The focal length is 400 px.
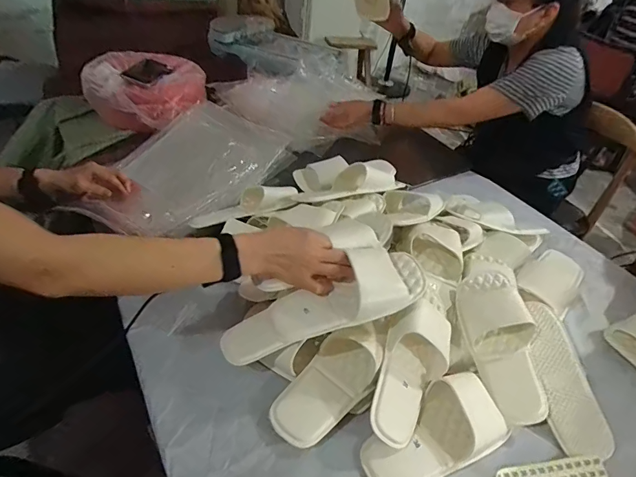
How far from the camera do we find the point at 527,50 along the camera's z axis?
1.116 meters

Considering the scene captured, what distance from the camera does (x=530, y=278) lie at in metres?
0.796

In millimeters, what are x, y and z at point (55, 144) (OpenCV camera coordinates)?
(-762, -273, 1155)

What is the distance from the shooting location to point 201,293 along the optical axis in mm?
703

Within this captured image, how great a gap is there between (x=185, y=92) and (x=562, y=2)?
3.298 ft

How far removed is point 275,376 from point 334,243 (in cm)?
22.3

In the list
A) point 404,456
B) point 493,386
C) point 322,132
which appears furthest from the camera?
point 322,132

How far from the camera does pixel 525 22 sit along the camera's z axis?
103.3 cm

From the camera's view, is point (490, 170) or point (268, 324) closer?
point (268, 324)

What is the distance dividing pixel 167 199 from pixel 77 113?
1.532 ft

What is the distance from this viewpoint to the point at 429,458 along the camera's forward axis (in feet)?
1.753

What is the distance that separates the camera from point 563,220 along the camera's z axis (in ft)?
4.757

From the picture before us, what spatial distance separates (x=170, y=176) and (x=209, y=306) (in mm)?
462

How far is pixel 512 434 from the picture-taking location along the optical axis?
569mm

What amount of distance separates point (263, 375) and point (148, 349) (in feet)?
0.647

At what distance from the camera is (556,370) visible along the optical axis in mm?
602

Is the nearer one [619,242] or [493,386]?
[493,386]

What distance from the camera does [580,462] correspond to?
55.4 cm

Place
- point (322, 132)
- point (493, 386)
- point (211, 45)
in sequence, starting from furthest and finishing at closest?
point (211, 45) > point (322, 132) > point (493, 386)

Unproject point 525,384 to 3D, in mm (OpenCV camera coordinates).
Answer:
(307, 216, 590)

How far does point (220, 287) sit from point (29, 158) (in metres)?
0.808

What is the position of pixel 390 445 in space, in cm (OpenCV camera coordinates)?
(9.6, 27.5, 52.8)

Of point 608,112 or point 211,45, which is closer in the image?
point 608,112
